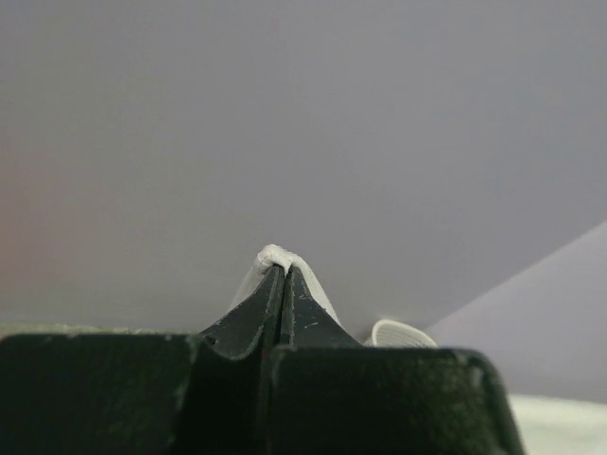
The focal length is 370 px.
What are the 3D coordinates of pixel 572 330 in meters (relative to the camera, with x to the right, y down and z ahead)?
(0.516, 0.192, 0.700)

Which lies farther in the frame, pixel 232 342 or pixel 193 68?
pixel 193 68

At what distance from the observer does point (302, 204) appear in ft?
1.527

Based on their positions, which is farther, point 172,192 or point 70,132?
point 172,192

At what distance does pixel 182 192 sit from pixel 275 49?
184mm

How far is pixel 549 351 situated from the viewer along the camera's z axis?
724 millimetres

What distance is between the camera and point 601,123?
1.570ft

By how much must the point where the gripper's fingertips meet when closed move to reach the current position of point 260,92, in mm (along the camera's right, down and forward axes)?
(-32, -143, 187)

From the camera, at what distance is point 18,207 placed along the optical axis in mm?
373

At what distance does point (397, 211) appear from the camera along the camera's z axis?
0.523m

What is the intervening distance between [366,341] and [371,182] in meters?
0.508

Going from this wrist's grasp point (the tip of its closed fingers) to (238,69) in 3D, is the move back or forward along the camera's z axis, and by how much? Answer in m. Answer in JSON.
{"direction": "forward", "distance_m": 0.167}

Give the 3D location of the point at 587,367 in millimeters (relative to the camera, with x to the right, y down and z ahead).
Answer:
(521, 251, 670)

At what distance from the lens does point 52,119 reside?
31.2 centimetres

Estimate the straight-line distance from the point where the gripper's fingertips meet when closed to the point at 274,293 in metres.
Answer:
0.039

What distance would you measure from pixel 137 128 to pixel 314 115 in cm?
16.6

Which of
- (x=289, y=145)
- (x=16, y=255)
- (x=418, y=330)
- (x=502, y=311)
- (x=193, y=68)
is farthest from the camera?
(x=418, y=330)

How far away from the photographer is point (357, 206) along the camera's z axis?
1.617 feet

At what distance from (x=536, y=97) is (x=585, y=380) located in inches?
21.83

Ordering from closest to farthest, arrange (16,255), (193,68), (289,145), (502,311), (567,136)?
(193,68) → (289,145) → (16,255) → (567,136) → (502,311)

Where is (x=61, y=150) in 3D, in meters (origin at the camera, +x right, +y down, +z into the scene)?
(-0.220, -0.073, 0.335)

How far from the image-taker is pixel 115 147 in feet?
1.135

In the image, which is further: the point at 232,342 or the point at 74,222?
the point at 74,222

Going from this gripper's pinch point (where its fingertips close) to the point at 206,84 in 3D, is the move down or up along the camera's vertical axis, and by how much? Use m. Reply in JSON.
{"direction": "up", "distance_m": 0.143}

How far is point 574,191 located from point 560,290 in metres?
0.241

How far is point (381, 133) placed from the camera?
1.331ft

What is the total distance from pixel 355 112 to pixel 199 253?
27.2 centimetres
